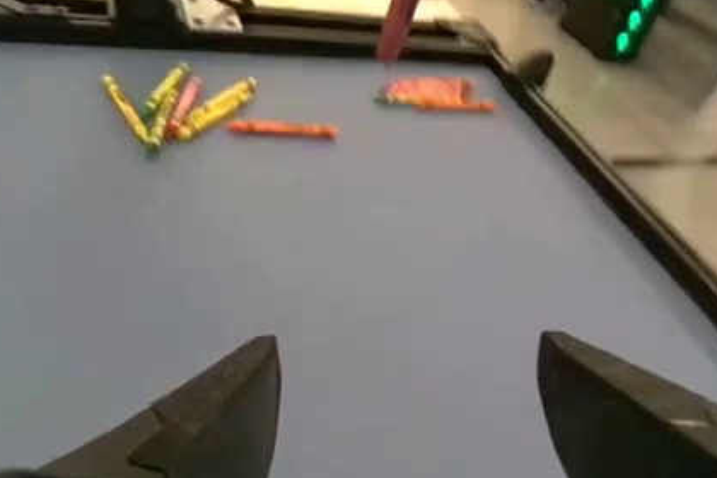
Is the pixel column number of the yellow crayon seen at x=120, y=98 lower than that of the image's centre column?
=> yes
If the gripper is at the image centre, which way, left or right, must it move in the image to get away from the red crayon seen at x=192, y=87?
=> right
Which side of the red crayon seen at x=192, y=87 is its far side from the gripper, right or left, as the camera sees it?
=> left
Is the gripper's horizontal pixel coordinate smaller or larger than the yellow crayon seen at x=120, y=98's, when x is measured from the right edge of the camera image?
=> smaller
